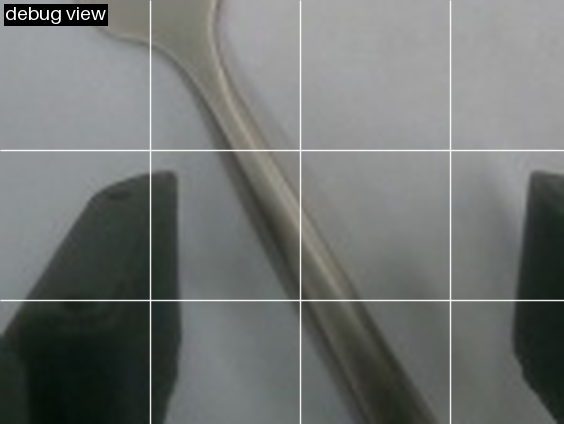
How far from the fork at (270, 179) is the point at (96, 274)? 4.6 centimetres
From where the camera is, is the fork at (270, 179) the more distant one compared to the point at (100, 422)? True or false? true
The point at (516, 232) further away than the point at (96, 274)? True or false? true
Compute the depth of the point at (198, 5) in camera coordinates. 11.5 centimetres
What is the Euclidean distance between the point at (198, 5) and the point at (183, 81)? 1.1 centimetres
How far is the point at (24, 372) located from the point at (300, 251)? 5.7 centimetres
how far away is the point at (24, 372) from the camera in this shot 6.8 centimetres
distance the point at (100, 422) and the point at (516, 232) 6.9 centimetres
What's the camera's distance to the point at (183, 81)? 11.7 centimetres
